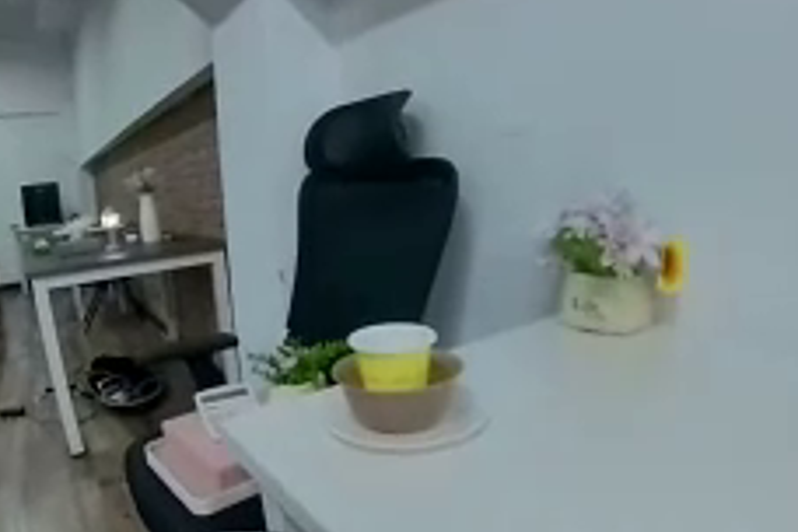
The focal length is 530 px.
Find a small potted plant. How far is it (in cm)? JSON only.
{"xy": [610, 257], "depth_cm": 63.5}
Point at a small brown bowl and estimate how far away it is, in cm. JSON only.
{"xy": [383, 411], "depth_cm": 42.9}
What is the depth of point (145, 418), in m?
2.183
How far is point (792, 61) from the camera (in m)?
0.528
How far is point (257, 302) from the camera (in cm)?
145.5
